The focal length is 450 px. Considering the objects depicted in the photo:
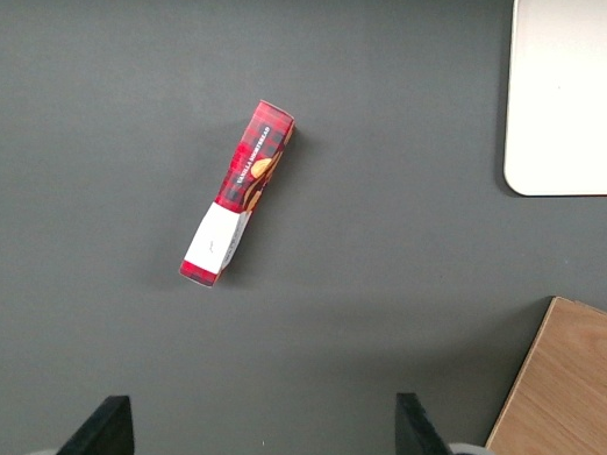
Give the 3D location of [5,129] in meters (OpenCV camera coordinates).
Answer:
(-0.381, -0.125, 0.572)

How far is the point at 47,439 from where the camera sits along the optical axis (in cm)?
61.6

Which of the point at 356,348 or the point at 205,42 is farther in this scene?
the point at 356,348

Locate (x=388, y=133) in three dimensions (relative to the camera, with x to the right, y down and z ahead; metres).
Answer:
(0.109, -0.120, 0.588)

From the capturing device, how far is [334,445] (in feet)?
2.063

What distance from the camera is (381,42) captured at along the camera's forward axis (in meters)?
0.576

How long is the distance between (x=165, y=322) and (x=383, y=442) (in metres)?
0.352

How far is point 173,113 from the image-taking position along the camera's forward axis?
1.896 feet

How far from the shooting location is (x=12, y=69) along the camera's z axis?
0.566m

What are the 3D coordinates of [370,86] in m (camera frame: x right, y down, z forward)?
(0.084, -0.177, 0.581)

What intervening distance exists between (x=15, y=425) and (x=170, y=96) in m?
0.508

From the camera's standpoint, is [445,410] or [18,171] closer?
[18,171]

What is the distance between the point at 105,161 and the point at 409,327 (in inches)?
18.13

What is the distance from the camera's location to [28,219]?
58.5 cm

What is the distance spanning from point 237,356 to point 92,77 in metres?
0.408

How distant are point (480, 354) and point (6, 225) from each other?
66.4cm

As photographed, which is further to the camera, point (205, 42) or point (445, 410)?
point (445, 410)

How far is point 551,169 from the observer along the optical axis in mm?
595

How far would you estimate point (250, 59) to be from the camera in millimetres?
574

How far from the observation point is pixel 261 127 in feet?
1.556

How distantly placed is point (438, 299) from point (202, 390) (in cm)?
34.9
